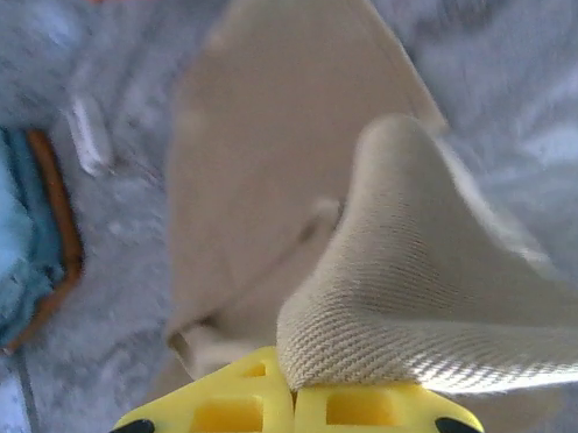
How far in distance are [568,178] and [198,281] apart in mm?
338

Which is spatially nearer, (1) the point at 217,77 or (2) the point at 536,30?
(2) the point at 536,30

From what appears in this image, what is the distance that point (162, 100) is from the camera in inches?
19.70

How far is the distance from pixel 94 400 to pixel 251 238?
0.403 metres

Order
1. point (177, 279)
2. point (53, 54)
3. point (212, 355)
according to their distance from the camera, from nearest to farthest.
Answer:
point (212, 355)
point (177, 279)
point (53, 54)

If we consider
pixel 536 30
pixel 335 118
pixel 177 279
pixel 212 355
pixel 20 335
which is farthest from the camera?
pixel 20 335

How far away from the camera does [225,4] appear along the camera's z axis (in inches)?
16.62

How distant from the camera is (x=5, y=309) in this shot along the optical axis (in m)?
0.653

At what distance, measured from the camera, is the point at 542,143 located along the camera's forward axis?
24.5 cm

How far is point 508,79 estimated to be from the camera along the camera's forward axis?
0.838 ft

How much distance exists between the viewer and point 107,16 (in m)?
0.585

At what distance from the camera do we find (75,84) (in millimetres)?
658

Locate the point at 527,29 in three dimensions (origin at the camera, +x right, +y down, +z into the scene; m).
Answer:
(0.133, -0.104, 0.248)

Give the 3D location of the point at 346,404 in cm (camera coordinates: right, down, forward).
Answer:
(0.9, 3.0, 7.3)

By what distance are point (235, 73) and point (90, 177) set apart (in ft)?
1.060

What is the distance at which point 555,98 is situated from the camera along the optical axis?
0.240 meters

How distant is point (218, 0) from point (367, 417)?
436 mm

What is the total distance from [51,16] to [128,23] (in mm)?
133

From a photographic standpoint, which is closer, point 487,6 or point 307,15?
point 487,6

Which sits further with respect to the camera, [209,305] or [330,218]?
[209,305]

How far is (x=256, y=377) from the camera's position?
0.078 meters

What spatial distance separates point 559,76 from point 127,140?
46.8 centimetres

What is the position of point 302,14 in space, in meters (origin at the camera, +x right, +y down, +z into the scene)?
(0.011, -0.162, 0.358)
